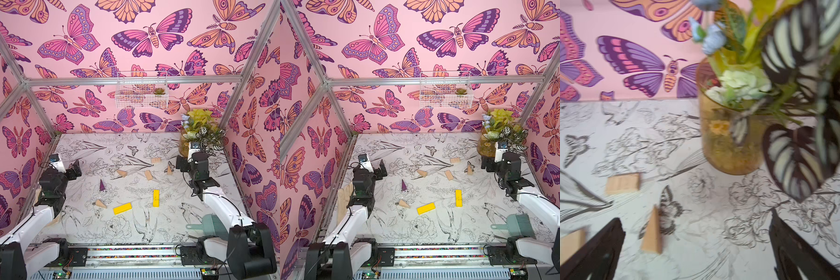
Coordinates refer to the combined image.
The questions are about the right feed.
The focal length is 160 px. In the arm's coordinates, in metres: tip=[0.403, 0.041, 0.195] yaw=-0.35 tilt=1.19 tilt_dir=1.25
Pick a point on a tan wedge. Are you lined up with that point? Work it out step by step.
Tan wedge: pixel (651, 232)
Spot straight below the gripper: (702, 261)
Gap right in the picture ≈ -0.075 m
Gap up in the picture ≈ 0.029 m
Picture right, in the arm's axes = (cos(yaw), sin(yaw)) = (cos(-0.35), sin(-0.35)) = (0.939, -0.343)
Picture up, in the arm's axes = (-sin(yaw), cos(yaw)) = (0.343, 0.939)
Move = gap right * picture right + gap up * picture up = -0.075 * (0.939, -0.343) + 0.029 * (0.343, 0.939) = (-0.060, 0.053) m
New position = tip + move = (0.403, 0.041) + (-0.060, 0.053) = (0.343, 0.094) m
Length of the move = sqrt((-0.060)^2 + 0.053^2) = 0.080 m
Lined up (within 0.02 m)? 0.080 >= 0.02, so no
